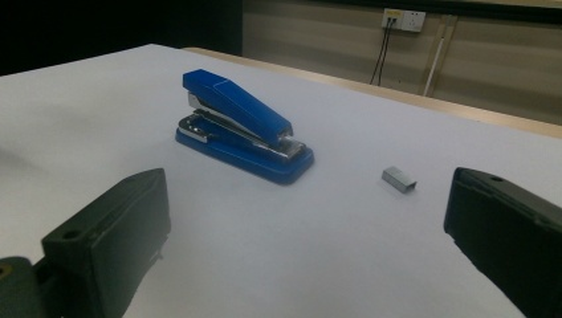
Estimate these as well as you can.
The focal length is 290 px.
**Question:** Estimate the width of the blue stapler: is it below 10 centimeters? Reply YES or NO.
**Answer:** YES

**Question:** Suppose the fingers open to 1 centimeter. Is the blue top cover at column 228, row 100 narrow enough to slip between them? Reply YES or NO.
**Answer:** NO

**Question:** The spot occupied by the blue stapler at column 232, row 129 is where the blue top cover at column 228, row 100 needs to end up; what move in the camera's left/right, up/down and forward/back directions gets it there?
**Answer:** 0.1 centimeters to the right; 2.3 centimeters down; 1.2 centimeters forward

